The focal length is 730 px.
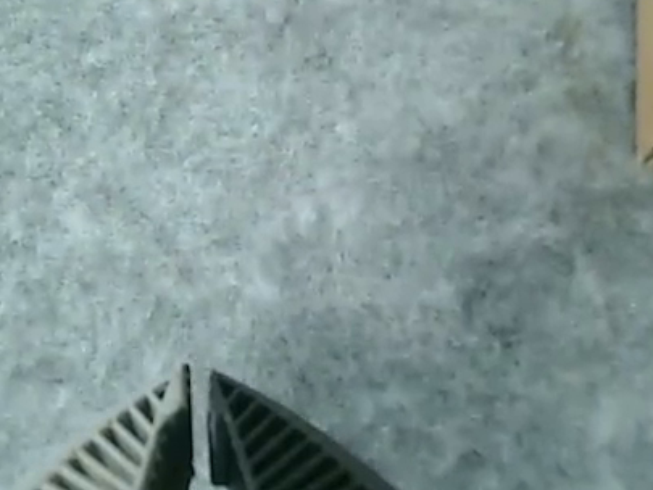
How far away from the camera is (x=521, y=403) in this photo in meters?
0.145

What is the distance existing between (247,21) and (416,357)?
3.48 inches

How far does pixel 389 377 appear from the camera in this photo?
0.485 feet

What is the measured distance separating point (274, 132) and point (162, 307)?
0.047 m

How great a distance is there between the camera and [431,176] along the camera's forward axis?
0.162 m

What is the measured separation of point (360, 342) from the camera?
0.150 metres

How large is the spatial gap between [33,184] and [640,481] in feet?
0.464

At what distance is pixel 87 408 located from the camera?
0.482 feet

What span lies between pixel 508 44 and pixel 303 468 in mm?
114

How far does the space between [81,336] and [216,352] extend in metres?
0.030

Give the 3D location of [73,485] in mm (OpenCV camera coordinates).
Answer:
(-33, 32, 92)

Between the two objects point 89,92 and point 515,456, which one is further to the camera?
point 89,92

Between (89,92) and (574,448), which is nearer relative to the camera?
(574,448)

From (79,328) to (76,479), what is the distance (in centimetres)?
6.5

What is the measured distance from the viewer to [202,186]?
0.163m

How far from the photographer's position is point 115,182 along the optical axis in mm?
163

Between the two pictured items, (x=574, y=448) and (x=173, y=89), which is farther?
(x=173, y=89)

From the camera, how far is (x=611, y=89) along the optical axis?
166mm

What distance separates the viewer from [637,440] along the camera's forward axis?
0.142 metres

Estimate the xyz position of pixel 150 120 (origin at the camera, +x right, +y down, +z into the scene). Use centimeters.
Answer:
(-4.1, -2.9, 16.8)

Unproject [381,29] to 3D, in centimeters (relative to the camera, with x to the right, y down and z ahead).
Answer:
(1.2, -5.0, 17.4)
